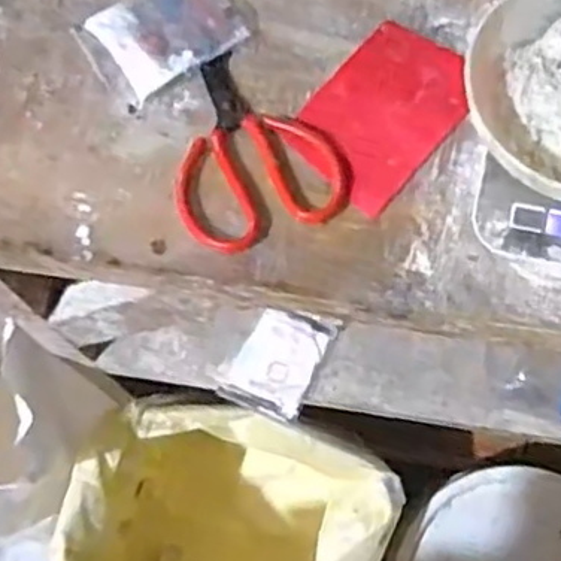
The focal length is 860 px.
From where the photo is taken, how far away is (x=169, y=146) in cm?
64.4

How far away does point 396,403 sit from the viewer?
876 millimetres

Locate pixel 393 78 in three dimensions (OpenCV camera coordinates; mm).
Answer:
(86, -153, 647)

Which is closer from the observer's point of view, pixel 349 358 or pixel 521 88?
pixel 521 88

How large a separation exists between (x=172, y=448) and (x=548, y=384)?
0.586 metres

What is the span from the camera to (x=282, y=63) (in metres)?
0.665

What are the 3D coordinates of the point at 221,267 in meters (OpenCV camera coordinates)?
(-0.038, -0.009, 0.602)

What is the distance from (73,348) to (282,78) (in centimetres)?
38.1

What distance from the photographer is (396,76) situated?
2.126 feet

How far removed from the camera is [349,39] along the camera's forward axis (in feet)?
2.178

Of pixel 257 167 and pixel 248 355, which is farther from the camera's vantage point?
pixel 248 355

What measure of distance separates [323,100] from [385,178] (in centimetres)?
8.1

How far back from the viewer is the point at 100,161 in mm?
642

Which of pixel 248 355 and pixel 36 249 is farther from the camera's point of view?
pixel 248 355

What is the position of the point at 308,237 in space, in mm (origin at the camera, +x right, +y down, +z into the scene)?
(21, -30, 606)

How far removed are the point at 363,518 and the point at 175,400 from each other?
254 mm

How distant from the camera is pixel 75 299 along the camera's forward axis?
0.820 metres

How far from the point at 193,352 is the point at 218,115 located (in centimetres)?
36.2

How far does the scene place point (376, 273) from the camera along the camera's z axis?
0.590 m

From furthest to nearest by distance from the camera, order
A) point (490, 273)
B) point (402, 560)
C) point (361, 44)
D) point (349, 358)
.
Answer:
point (402, 560), point (349, 358), point (361, 44), point (490, 273)

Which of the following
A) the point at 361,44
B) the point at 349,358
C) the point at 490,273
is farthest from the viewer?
the point at 349,358

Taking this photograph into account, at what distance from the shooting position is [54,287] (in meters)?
0.810

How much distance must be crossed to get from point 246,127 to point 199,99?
0.044m
